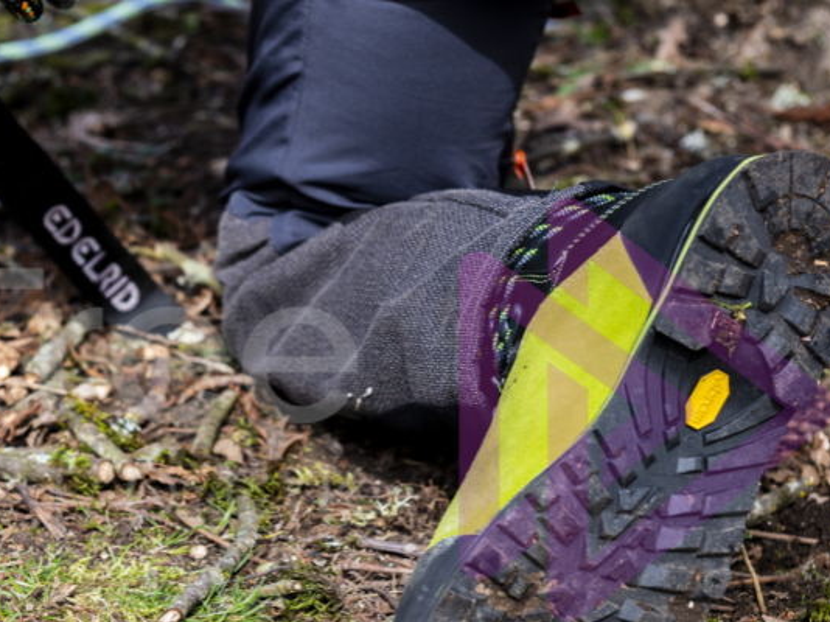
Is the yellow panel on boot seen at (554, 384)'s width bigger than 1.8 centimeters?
yes
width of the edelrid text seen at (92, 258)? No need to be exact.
It's about 2 centimeters across.
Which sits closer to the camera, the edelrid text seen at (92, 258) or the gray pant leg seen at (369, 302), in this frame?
Pretty sure it's the gray pant leg.
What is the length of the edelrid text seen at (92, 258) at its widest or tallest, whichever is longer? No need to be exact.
It's about 8 centimeters long.
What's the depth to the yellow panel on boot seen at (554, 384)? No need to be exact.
The yellow panel on boot seen at (554, 384) sits about 53 centimeters away.
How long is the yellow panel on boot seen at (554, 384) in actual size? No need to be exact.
close to 14 centimeters
